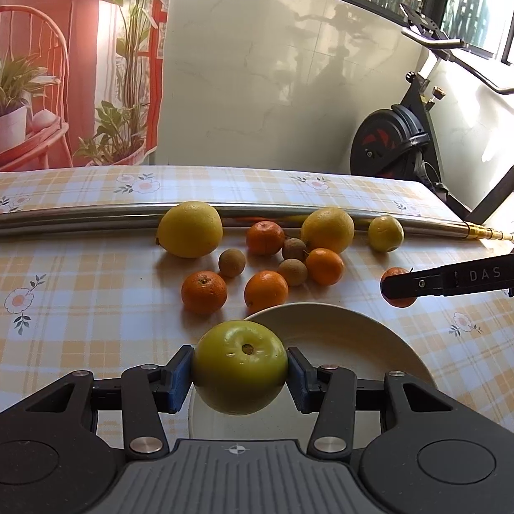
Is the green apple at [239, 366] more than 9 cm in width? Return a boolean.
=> false
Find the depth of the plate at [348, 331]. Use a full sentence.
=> The depth of the plate at [348, 331] is 26 cm.
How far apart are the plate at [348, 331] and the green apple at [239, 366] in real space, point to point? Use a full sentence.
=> From the plate at [348, 331] to the green apple at [239, 366] it is 17 cm.
